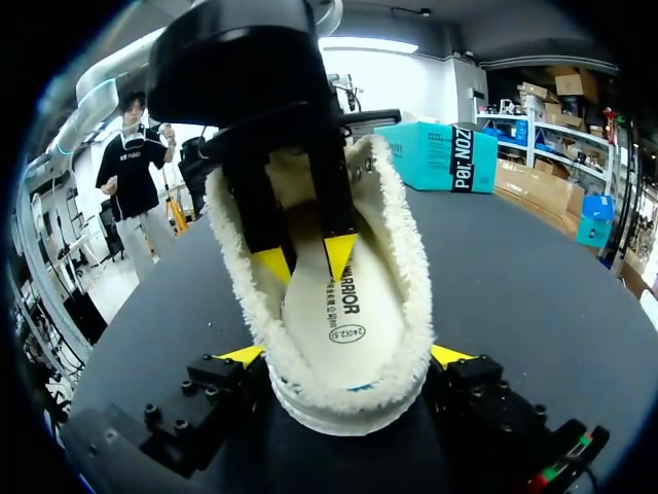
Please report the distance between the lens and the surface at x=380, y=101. ~243 cm
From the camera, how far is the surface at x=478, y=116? ~220 cm
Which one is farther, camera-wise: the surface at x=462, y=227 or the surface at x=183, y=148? the surface at x=183, y=148
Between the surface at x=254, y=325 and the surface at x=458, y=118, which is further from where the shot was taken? the surface at x=458, y=118
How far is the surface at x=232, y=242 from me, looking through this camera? ~10 cm
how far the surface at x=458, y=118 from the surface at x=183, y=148 ~355 cm
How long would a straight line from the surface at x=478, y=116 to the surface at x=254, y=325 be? ~369 cm
